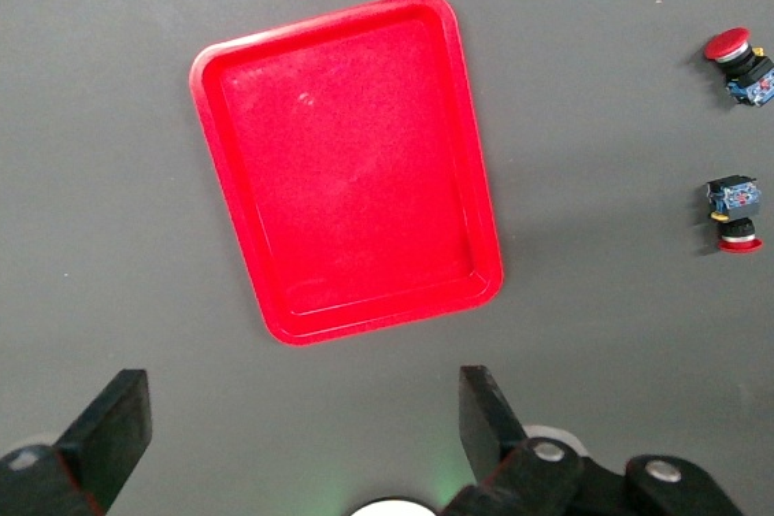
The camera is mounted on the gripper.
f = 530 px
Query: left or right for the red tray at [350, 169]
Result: right
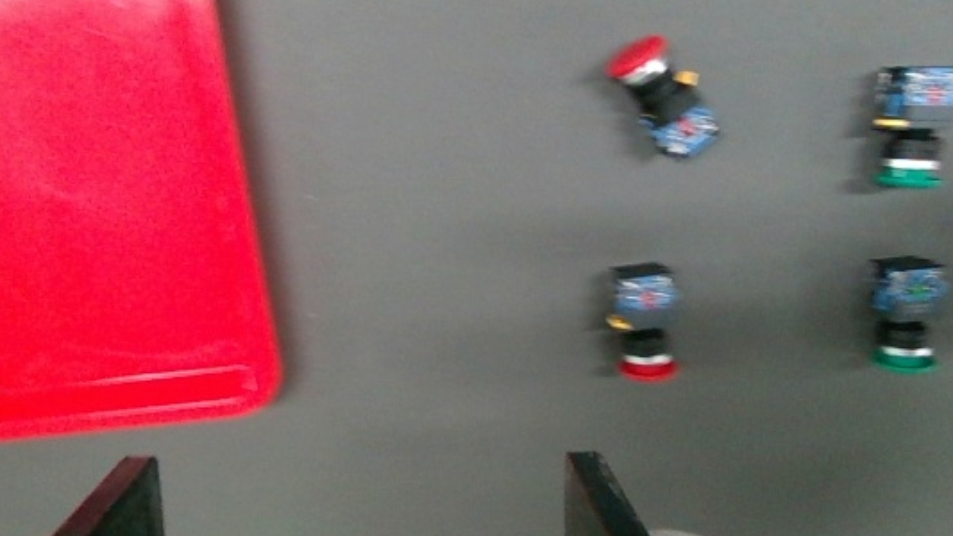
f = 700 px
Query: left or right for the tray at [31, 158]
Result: left
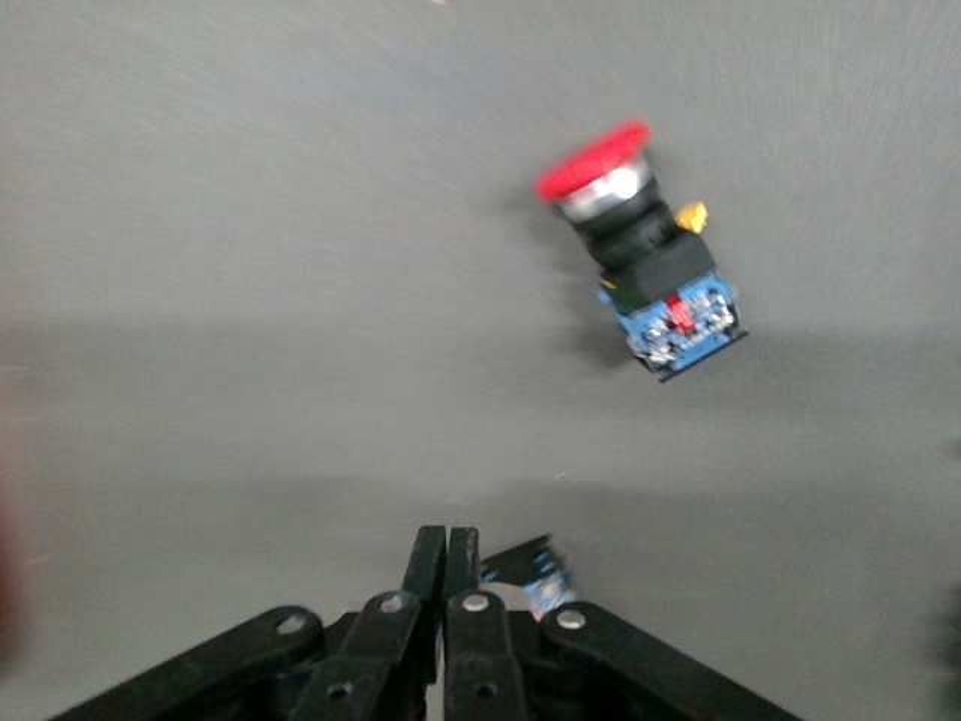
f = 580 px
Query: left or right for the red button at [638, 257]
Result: right
